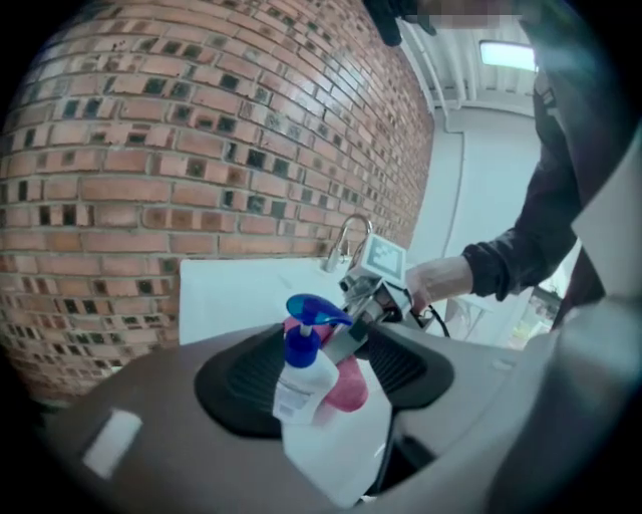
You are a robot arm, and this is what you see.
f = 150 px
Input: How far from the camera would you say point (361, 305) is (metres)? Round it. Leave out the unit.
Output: 0.17
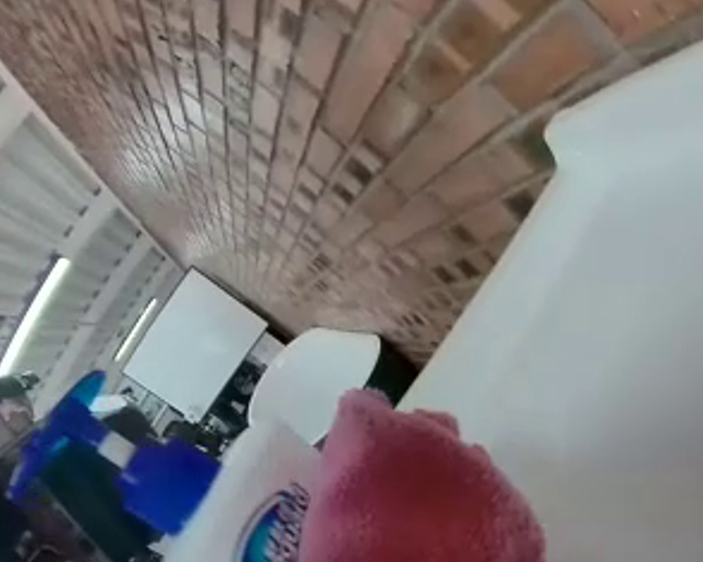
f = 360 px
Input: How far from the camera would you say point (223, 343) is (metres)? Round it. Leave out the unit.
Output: 3.29
